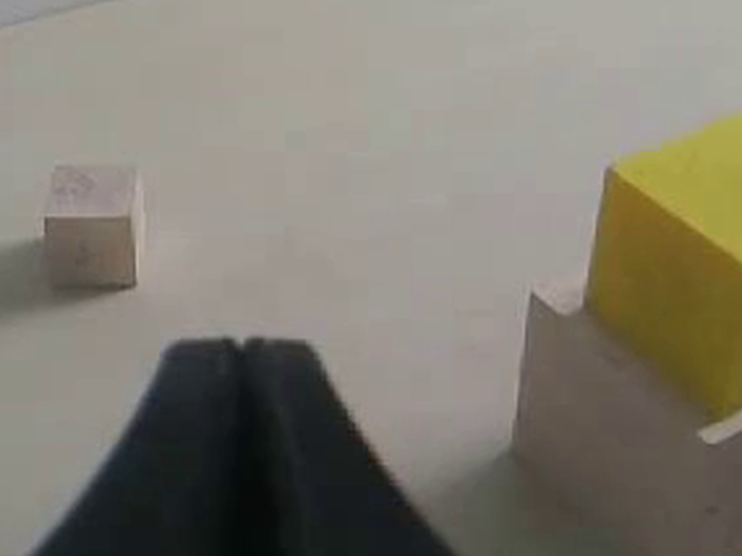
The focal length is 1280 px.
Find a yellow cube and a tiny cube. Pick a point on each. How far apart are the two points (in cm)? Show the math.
Yellow cube: pixel (740, 244), depth ≈ 37.3 cm
Tiny cube: pixel (95, 204), depth ≈ 55.8 cm
Difference in the image plane ≈ 20.7 cm
Depth difference = 55.8 - 37.3 = 18.5 cm
Distance = √(difference in the image plane² + depth difference²) = √(20.7² + 18.5²) = 27.8 cm
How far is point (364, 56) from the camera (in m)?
0.728
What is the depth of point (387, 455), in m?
0.489
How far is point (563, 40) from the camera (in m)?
0.735
